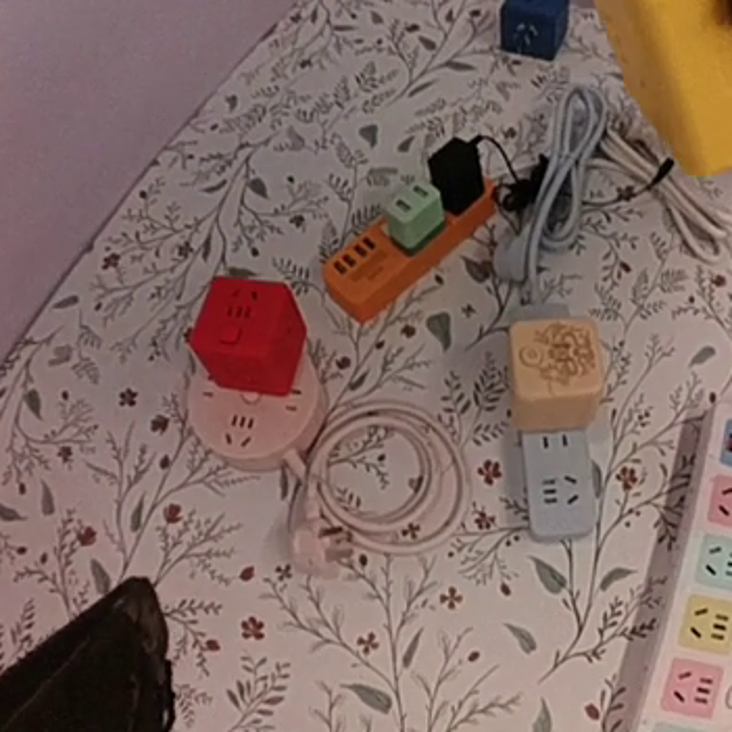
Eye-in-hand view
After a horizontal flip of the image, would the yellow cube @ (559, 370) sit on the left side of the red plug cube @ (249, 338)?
yes
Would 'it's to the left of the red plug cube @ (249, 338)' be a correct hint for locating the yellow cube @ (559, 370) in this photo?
no
